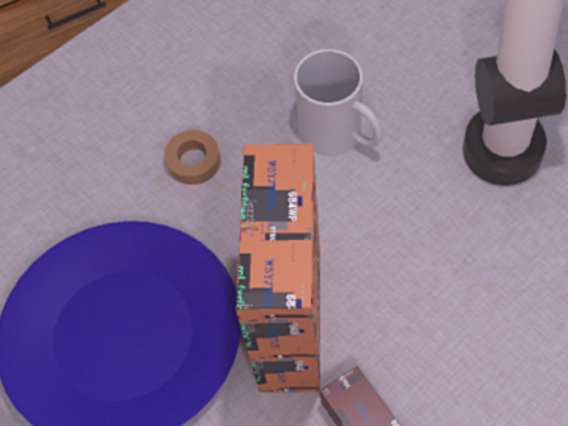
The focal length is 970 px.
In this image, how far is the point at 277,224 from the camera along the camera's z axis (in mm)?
808

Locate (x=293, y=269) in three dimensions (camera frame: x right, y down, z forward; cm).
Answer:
(0.8, 4.6, 78.8)

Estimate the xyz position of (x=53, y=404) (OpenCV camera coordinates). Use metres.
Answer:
(-0.221, 0.185, 0.964)

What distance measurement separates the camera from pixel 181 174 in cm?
106.9

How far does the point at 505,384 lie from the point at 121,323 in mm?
393

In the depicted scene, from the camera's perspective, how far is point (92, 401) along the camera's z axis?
970mm

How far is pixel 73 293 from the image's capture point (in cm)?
102.7

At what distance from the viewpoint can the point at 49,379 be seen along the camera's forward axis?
3.218ft

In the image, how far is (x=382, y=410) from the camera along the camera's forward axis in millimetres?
911

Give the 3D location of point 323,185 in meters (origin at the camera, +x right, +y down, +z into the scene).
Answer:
(0.044, -0.031, 1.074)

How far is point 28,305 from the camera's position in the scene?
1013mm

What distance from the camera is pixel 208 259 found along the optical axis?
1.021 meters

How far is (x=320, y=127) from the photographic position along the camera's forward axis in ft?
3.417

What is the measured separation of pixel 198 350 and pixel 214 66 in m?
0.355
